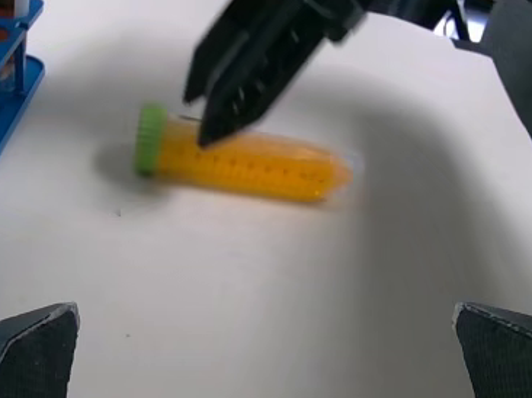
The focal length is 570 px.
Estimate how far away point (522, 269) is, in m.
0.293
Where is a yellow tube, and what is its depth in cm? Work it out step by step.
Position in the image: (249, 164)
Endpoints: (136, 137), (340, 188)
Span in pixels = √((340 - 136)² + (188 - 137)²) = 210 px
Actual span ≈ 10.5 cm
Depth = focal length × actual span / span in pixels = 570 × 10.5 / 210 = 28.5 cm
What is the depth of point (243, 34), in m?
0.285
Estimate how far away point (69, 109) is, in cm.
32.6
